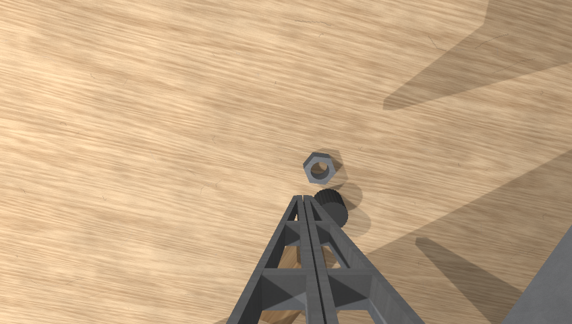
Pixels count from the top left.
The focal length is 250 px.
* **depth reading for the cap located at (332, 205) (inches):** 8.9
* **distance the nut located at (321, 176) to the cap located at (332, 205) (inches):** 1.1
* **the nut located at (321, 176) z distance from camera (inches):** 9.4
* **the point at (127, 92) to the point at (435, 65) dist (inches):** 10.3
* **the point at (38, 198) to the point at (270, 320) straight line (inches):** 10.3
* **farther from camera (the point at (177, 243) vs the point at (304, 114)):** point at (177, 243)
